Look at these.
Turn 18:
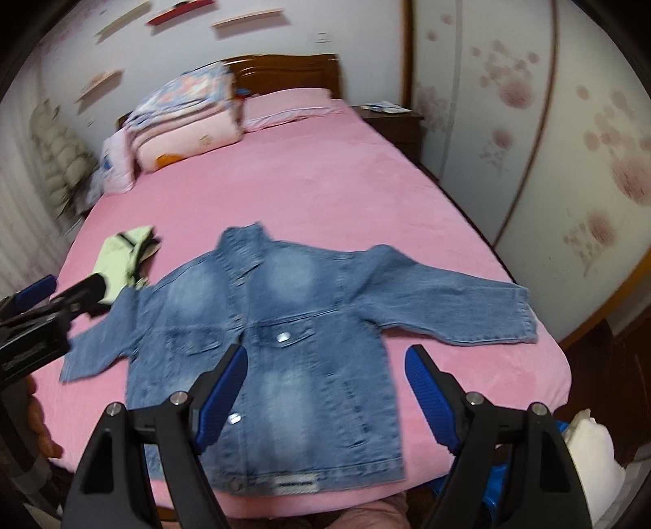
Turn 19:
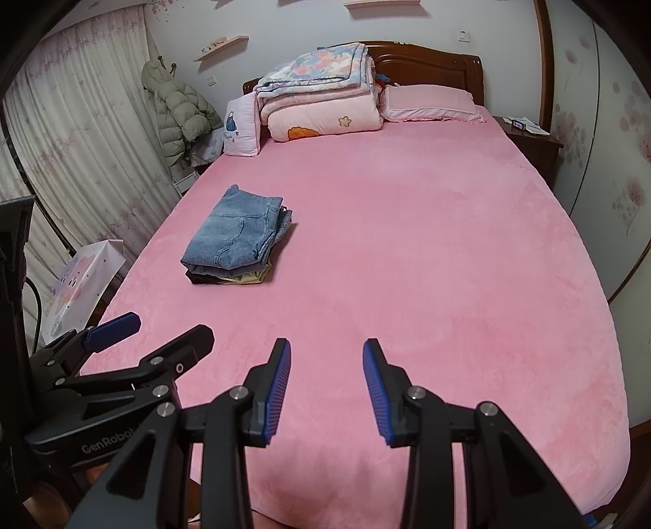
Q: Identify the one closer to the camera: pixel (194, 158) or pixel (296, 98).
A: pixel (296, 98)
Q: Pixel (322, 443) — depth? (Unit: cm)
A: about 32.7 centimeters
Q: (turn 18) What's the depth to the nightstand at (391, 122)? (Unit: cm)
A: about 141.4 centimeters
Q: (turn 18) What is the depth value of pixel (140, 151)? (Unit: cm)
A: about 94.9 centimeters
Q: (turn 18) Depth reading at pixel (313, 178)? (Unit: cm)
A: about 80.4 centimeters
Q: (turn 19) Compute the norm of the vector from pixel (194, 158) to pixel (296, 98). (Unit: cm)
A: about 106.6 centimeters
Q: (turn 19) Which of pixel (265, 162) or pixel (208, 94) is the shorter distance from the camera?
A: pixel (265, 162)
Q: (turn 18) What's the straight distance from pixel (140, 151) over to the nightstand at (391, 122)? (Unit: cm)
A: about 157.9 centimeters
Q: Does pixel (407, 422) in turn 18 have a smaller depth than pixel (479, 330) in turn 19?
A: yes
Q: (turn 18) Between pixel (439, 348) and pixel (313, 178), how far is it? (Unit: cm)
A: about 66.2 centimeters
